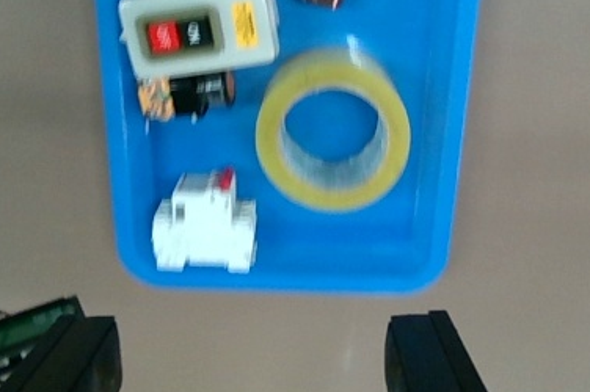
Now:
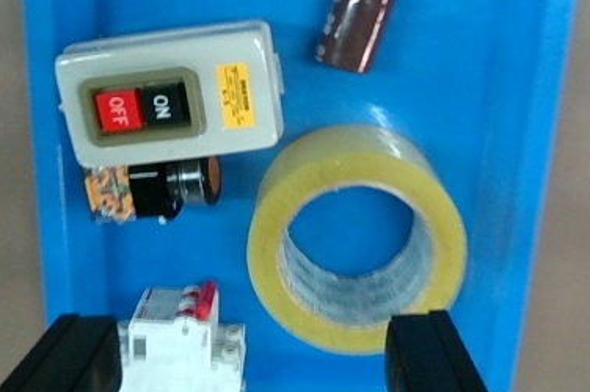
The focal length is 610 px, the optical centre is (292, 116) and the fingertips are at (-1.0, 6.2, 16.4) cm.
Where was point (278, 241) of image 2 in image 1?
[277, 130]
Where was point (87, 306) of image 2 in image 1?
[140, 187]
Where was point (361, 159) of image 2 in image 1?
[334, 70]
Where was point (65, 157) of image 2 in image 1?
[124, 73]
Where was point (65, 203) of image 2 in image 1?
[124, 107]
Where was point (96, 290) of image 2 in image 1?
[146, 175]
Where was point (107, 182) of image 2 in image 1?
[154, 91]
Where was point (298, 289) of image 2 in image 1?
[293, 165]
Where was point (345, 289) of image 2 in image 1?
[328, 169]
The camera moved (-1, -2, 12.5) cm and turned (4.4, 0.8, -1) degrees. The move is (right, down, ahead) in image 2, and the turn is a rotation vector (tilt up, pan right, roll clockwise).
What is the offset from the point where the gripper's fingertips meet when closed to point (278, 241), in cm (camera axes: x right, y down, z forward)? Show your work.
In image 1: (277, 130)
Lens distortion: small
With the camera's turn undone = (277, 130) rotated by (-4.4, -0.8, 1) degrees = (268, 177)
Shift in y = 177 - 241 = -64 px
Pixels from centre = 177 - 116 = 61 px
Depth = (focal length * move down - pixels from centre * move ahead) / shift = (610 * (-2) - 61 * 12.5) / (-64) = (-1220 - 762.5) / (-64) = -1982.5 / (-64) = 31.0 cm
Right of the camera = (x - centre x) * depth / focal length = (278 - 292) * 31.0 / 610 = -0.7 cm
Down from the camera = (y - centre y) * depth / focal length = (241 - 116) * 31.0 / 610 = 6.4 cm
Offset = (right, down, depth) - fingertips = (-0.7, 6.4, 31.0) - (-1.0, 6.2, 16.4) = (0.3, 0.2, 14.6) cm
If I closed now, would that point be between the fingertips? no
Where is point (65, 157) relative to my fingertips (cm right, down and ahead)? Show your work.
In image 1: (124, 73)
Lens distortion: small
With the camera's turn undone = (124, 73) rotated by (-4.4, -0.8, 1) degrees = (116, 117)
Shift in x = 116 - 65 = 51 px
Pixels from centre = 116 - 292 = -176 px
Depth = (focal length * move right - pixels from centre * move ahead) / shift = (610 * (-1) - (-176) * 12.5) / 51 = (-610 - (-2200)) / 51 = 1590 / 51 = 31.2 cm
Right of the camera = (x - centre x) * depth / focal length = (65 - 292) * 31.2 / 610 = -11.6 cm
Down from the camera = (y - centre y) * depth / focal length = (157 - 116) * 31.2 / 610 = 2.1 cm
Offset = (right, down, depth) - fingertips = (-11.6, 2.1, 31.2) - (-1.0, 6.2, 16.4) = (-10.6, -4.1, 14.8) cm
If I closed now, would that point be between the fingertips? no
